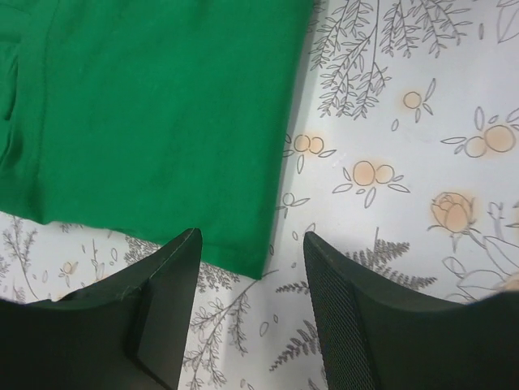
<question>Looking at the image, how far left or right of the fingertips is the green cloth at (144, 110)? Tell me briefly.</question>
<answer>Looks like 3 inches to the left.</answer>
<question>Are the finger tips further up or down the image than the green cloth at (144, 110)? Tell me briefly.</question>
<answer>The finger tips are further down in the image.</answer>
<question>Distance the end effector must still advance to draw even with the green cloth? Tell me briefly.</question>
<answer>Estimated 3 inches.</answer>
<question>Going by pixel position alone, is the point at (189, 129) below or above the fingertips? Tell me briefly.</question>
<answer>In the image, the point at (189, 129) is above the fingertips.</answer>
